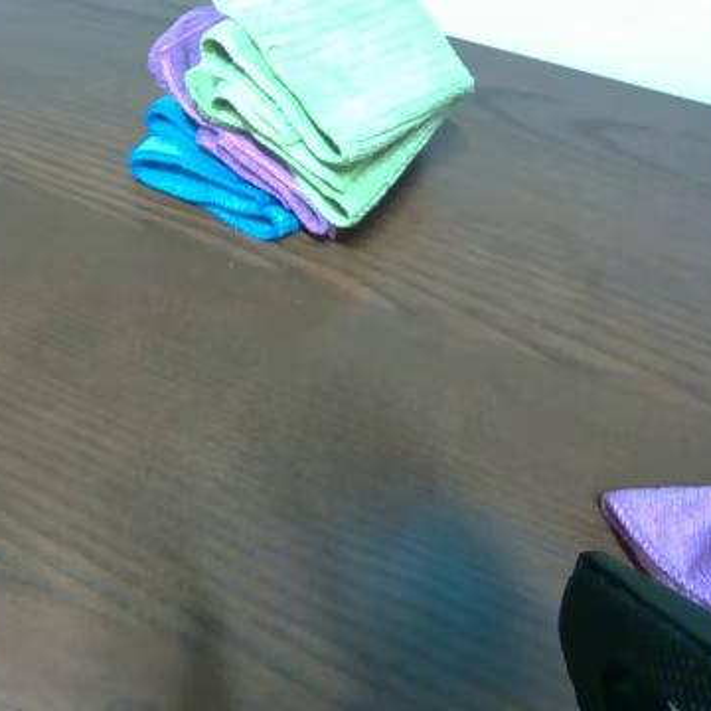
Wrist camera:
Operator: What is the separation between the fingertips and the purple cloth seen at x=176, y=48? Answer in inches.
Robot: 11.4
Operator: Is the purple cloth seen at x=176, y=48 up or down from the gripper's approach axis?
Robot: up
